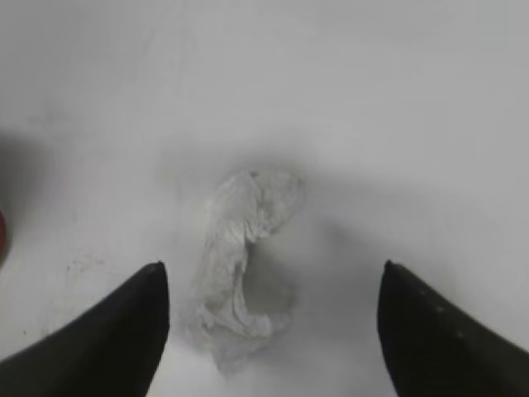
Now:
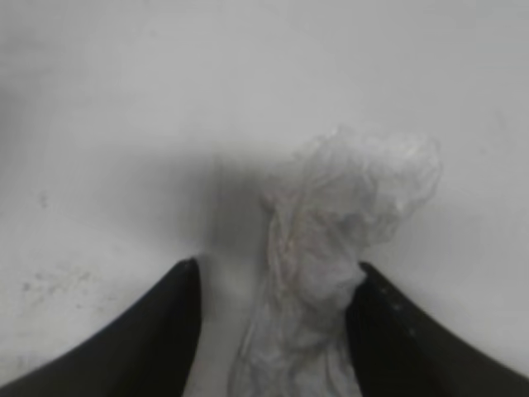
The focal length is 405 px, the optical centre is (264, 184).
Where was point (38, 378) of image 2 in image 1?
on the gripper
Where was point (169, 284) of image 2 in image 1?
on the gripper
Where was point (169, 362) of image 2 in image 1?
on the gripper
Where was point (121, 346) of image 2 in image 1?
on the gripper
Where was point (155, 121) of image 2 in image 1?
[120, 196]
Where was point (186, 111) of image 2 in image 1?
[141, 186]
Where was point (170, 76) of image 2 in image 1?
[130, 161]
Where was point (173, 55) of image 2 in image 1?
[132, 145]
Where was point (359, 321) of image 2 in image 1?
on the gripper
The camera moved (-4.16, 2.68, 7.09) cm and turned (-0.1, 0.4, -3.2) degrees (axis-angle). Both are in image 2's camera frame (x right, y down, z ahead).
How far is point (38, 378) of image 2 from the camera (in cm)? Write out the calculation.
Match in image 1: it moves with the camera, so can't triangulate
Depth ≈ 6.5 cm
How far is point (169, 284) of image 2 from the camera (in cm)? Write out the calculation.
Match in image 1: it moves with the camera, so can't triangulate
Depth ≈ 10.2 cm
